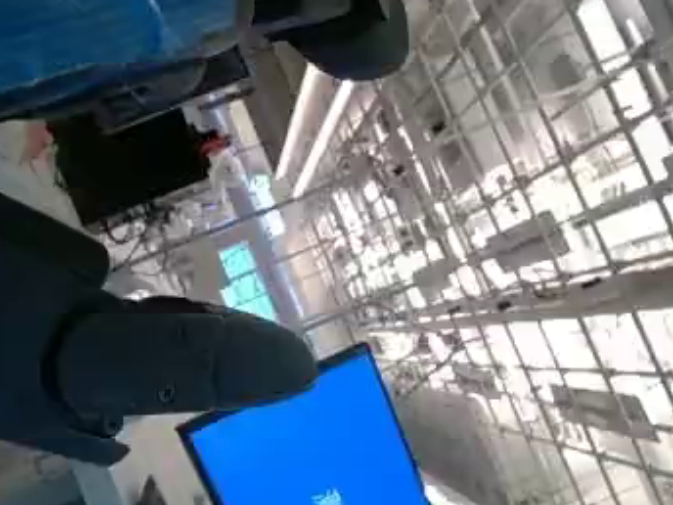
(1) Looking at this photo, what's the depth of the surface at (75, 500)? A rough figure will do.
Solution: approximately 1.10 meters
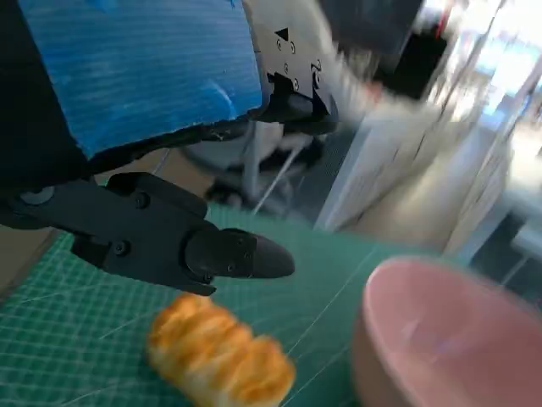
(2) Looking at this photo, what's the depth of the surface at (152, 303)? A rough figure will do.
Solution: approximately 0.30 meters
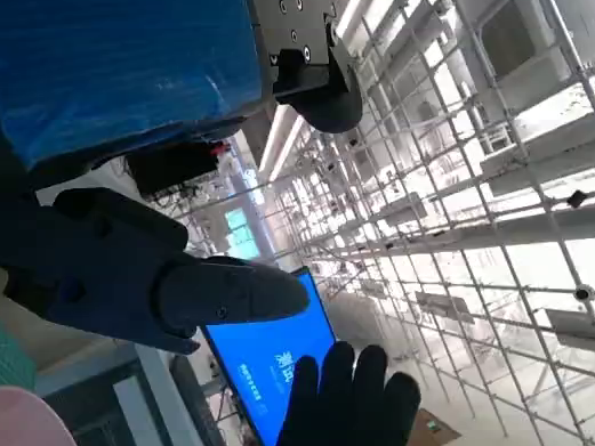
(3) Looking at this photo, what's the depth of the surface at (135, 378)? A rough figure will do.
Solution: approximately 1.01 meters
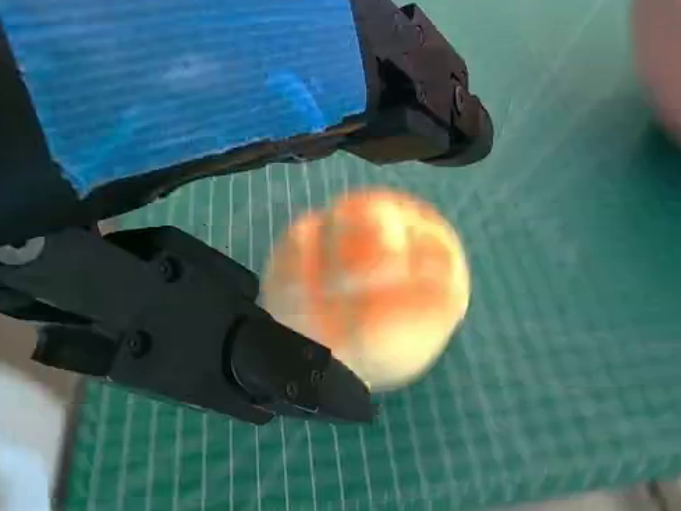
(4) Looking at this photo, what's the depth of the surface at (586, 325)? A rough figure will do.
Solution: approximately 0.22 meters
